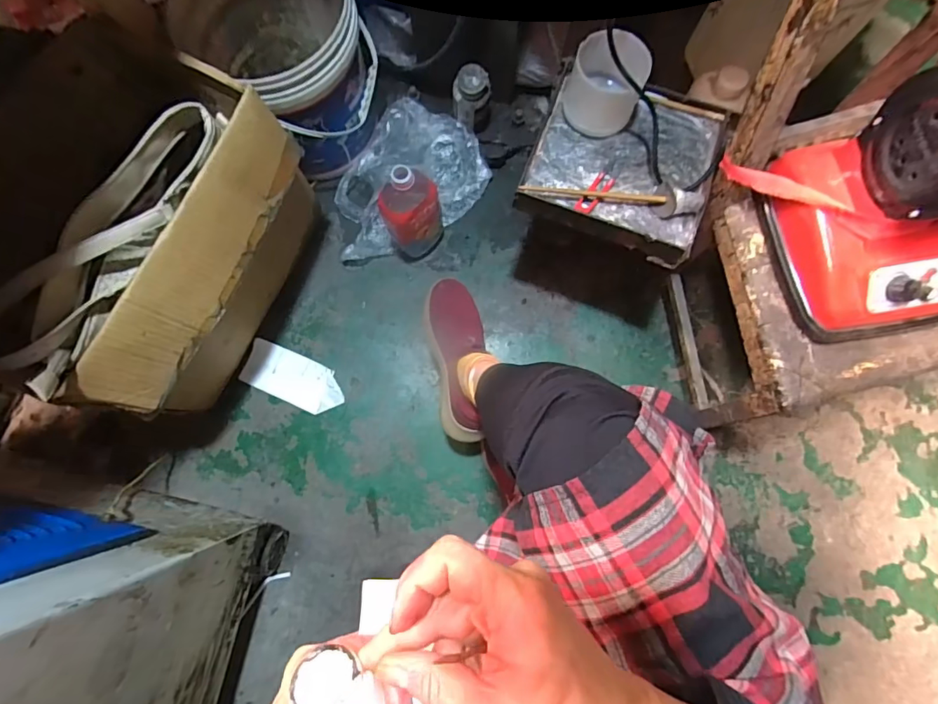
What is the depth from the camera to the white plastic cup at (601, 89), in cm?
59.6
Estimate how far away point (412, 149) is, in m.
0.818
